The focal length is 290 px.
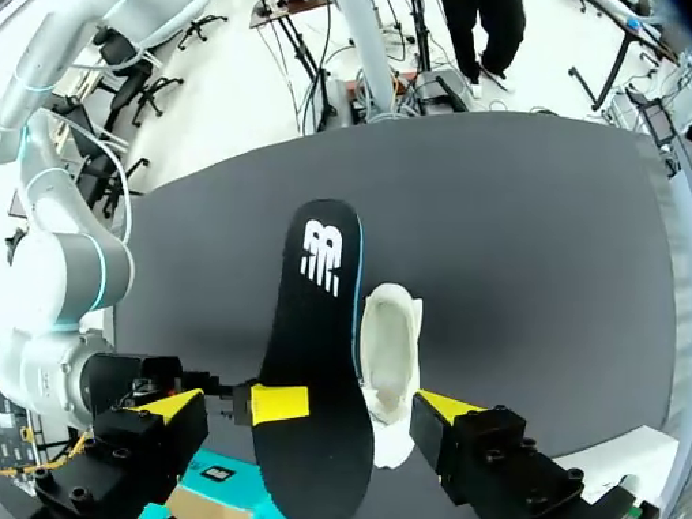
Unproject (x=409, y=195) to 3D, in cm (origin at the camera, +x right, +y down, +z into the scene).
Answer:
(11.5, -11.6, 50.3)

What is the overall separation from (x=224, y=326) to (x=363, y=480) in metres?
0.461

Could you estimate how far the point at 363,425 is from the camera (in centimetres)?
17.3

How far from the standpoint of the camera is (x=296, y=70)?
172.8 cm

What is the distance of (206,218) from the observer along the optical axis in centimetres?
61.0

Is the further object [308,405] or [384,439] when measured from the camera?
[384,439]

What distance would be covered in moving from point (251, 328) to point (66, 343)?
376mm

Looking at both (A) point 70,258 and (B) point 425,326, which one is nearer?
(A) point 70,258

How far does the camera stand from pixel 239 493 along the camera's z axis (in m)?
0.328

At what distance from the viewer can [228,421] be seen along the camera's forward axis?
0.486 metres

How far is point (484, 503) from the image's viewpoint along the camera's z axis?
0.042 m

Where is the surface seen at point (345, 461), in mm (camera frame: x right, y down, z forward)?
(4, 139, 165)

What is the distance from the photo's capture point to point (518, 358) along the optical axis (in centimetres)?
39.5

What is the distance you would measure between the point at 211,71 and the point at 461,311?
2.838m

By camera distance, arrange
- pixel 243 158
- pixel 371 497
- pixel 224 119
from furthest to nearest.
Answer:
pixel 224 119 → pixel 243 158 → pixel 371 497

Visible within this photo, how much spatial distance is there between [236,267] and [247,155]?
0.887ft

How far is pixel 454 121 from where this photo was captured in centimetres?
51.3

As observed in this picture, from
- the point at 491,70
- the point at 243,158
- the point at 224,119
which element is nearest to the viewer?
the point at 243,158

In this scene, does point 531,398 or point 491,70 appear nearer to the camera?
point 531,398

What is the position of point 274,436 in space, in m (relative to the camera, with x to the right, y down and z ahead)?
(-0.048, 0.125, 0.171)

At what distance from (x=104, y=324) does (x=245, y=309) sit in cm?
56.8

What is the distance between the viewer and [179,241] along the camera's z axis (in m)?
0.619

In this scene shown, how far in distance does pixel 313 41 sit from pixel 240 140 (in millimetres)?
1061
